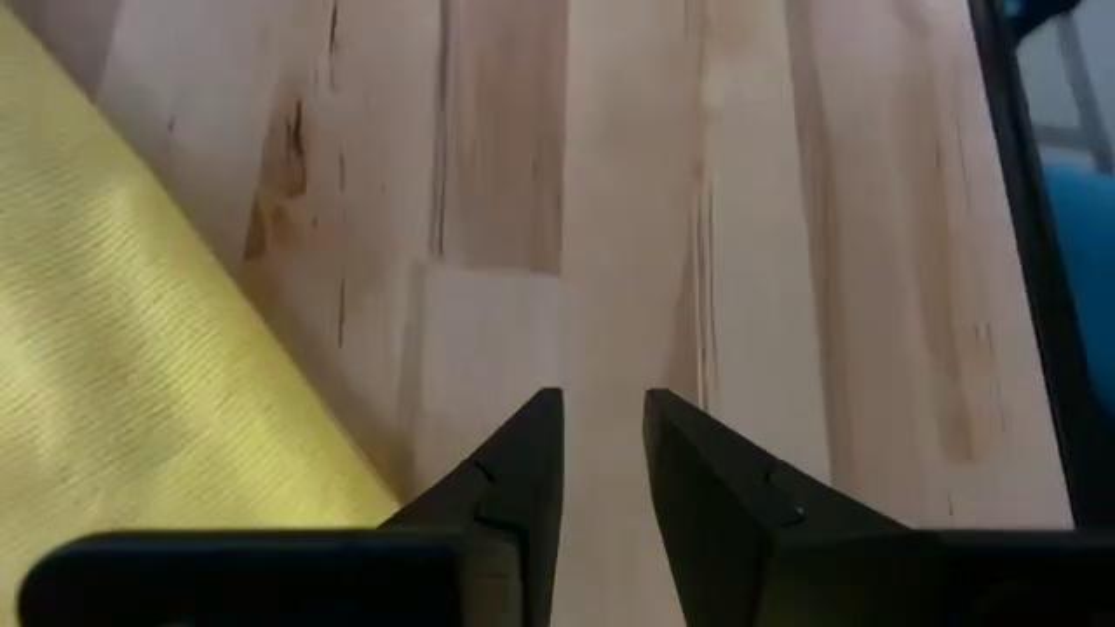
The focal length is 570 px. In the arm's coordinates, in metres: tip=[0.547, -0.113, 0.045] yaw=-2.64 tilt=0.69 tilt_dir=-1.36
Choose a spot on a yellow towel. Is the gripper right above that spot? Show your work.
Yellow towel: pixel (168, 429)
Going straight down, the gripper lands at: (553, 443)
Offset right in the picture: about -0.092 m
Offset up in the picture: about 0.000 m
Picture right, in the arm's axes = (cos(yaw), sin(yaw)) = (cos(-2.64), sin(-2.64)) = (-0.877, -0.481)
Picture up, in the arm's axes = (-sin(yaw), cos(yaw)) = (0.481, -0.877)
Move = offset right * picture right + offset up * picture up = -0.092 * (-0.877, -0.481) + 0.000 * (0.481, -0.877) = (0.081, 0.044) m
Goal = tip + move = (0.547, -0.113) + (0.081, 0.044) = (0.628, -0.069) m
Distance to move = sqrt(0.081^2 + 0.044^2) = 0.092 m
Lined up (within 0.02 m)? 0.092 >= 0.02, so no
